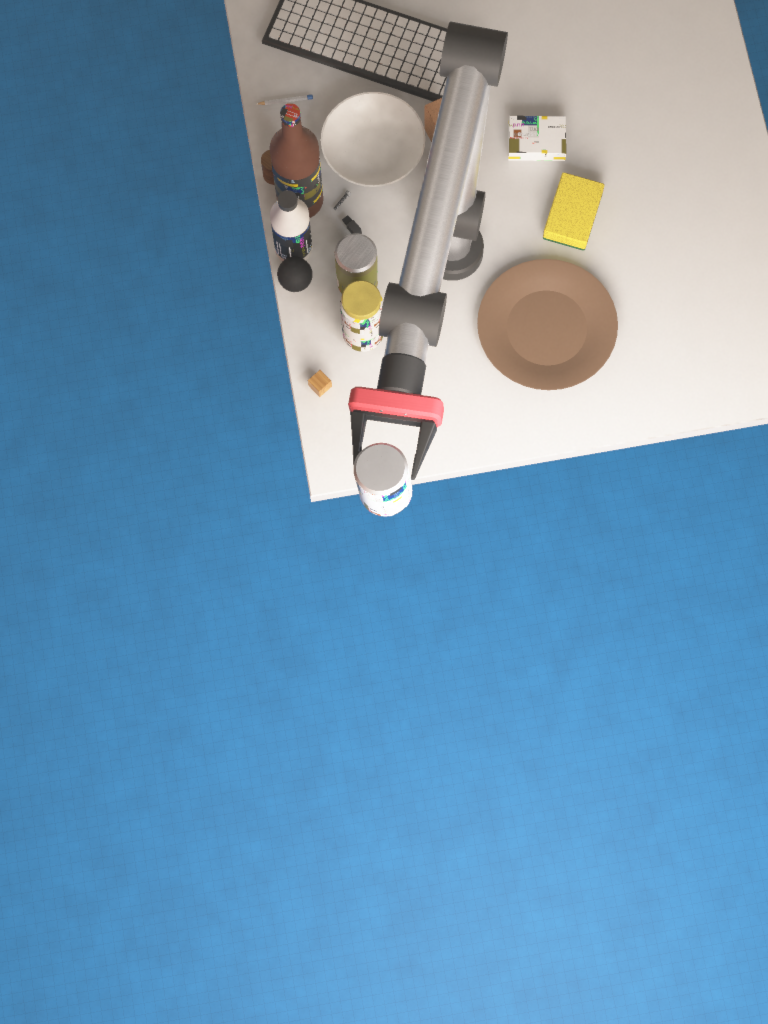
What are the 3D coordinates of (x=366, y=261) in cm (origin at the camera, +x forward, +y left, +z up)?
(315.1, 2.7, 38.9)

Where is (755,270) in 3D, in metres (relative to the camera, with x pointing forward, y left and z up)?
(3.272, -0.598, 0.389)

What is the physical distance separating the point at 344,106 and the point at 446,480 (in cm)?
94.1

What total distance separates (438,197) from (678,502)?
1355mm

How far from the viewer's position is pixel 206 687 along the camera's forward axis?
3914 mm

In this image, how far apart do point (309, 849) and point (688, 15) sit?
1659 millimetres

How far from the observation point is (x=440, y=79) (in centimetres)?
335.4

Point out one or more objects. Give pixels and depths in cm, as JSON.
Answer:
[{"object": "keyboard", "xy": [362, 42], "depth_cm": 337.8}, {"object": "box", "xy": [537, 138], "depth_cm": 330.9}]

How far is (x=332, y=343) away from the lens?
324.3cm

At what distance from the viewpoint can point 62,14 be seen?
170.33 inches

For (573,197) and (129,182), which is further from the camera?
(129,182)

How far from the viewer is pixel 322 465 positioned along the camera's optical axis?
3186 millimetres

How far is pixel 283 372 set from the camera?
4.09 meters

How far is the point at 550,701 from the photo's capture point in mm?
3900

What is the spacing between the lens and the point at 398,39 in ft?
11.07

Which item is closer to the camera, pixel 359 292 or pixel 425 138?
pixel 359 292

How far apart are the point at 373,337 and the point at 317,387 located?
0.12 metres

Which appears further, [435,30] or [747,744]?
[747,744]
